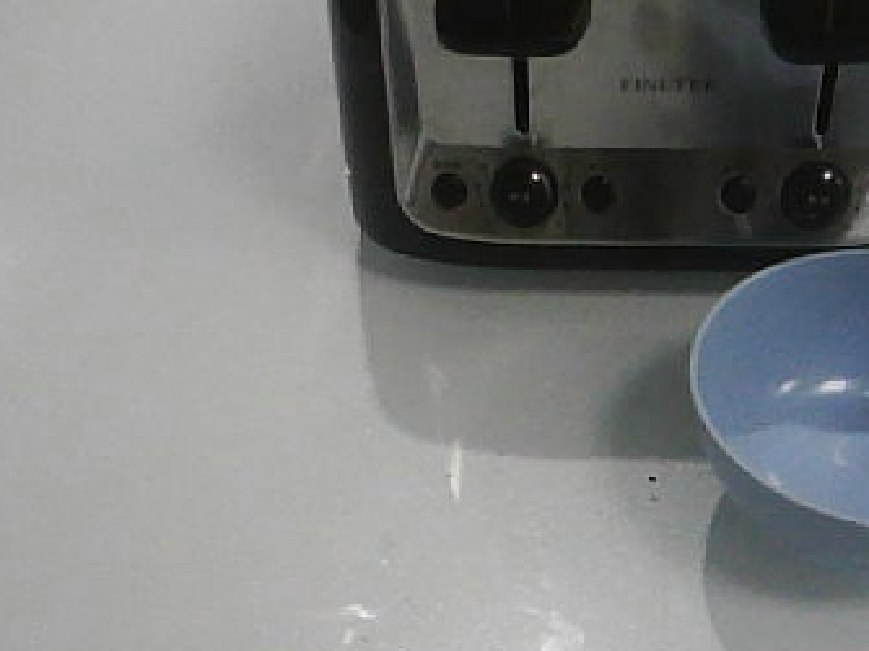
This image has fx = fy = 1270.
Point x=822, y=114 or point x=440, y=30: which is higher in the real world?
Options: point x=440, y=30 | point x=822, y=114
point x=440, y=30
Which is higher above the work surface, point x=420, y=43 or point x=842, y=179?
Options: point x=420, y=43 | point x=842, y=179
point x=420, y=43
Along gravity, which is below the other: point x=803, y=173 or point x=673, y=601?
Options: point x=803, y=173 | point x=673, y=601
point x=673, y=601
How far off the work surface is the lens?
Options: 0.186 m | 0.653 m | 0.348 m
0.348 m
